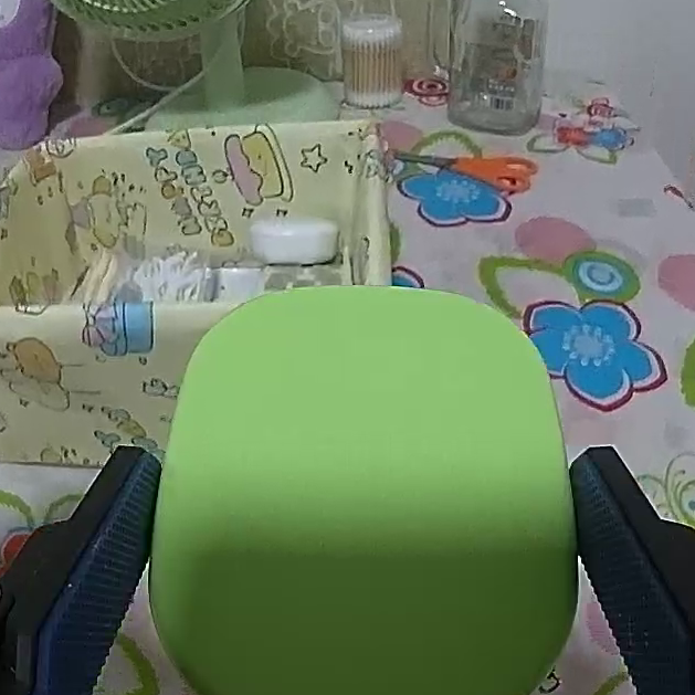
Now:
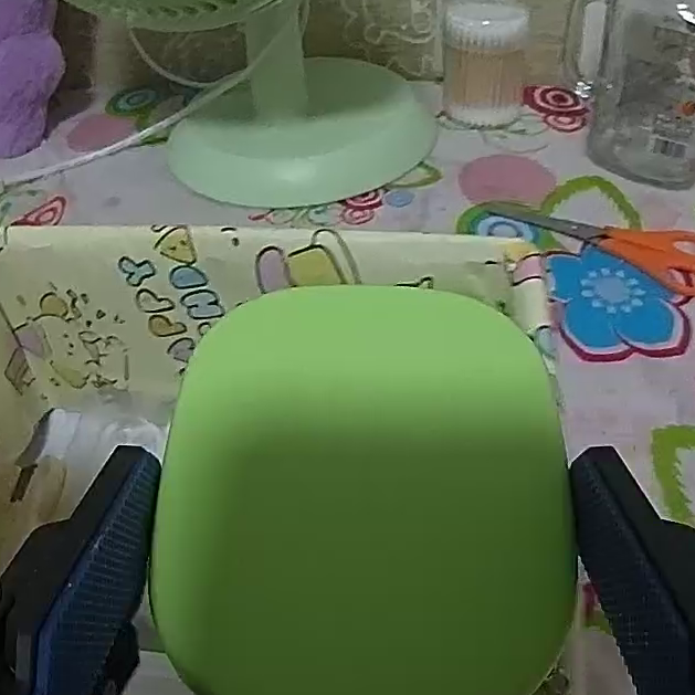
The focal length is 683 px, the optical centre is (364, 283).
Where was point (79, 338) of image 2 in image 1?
[115, 208]
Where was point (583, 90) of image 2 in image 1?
[445, 75]
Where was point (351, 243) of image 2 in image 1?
[278, 130]
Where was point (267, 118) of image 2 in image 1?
[217, 106]
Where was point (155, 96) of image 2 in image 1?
[128, 103]
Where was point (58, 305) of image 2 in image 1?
[104, 185]
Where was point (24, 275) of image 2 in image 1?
[84, 167]
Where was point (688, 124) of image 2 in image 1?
[513, 85]
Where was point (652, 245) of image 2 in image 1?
[488, 166]
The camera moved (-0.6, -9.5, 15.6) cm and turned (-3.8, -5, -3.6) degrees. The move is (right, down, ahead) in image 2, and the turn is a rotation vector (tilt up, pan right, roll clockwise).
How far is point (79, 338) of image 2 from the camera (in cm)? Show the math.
Match in image 1: (115, 208)
Lens distortion: too large to triangulate
Depth ≈ 22.4 cm
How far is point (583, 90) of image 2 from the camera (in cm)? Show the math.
Match in image 1: (445, 75)
Lens distortion: too large to triangulate
Depth ≈ 48.0 cm
